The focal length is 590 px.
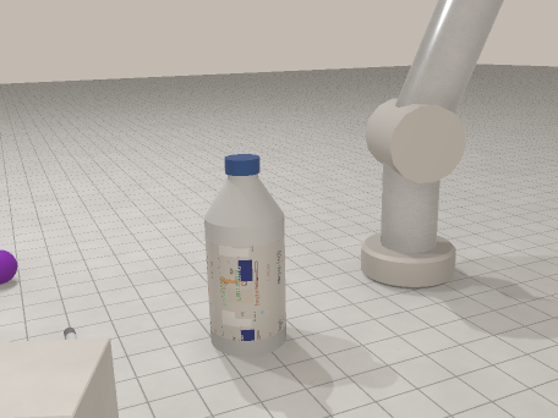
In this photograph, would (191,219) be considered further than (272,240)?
Yes

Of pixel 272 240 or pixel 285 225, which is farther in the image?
pixel 285 225

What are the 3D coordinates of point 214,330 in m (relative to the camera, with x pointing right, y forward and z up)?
(-0.057, 0.523, -0.107)

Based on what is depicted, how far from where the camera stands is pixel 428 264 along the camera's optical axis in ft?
2.08

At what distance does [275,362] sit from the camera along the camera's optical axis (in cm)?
50.3

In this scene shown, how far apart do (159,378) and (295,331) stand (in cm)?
13.6

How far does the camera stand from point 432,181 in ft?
2.03

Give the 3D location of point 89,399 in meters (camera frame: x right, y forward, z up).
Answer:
(-0.097, 0.303, -0.098)

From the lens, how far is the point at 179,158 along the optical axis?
140.7cm

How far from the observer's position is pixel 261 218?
48.7 cm

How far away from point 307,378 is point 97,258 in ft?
1.26

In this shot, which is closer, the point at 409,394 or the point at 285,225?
the point at 409,394

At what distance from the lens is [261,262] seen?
493 mm

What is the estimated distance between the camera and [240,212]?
1.592ft

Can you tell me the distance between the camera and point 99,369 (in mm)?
323

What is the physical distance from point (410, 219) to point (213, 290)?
0.25m

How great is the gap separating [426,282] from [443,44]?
249 millimetres
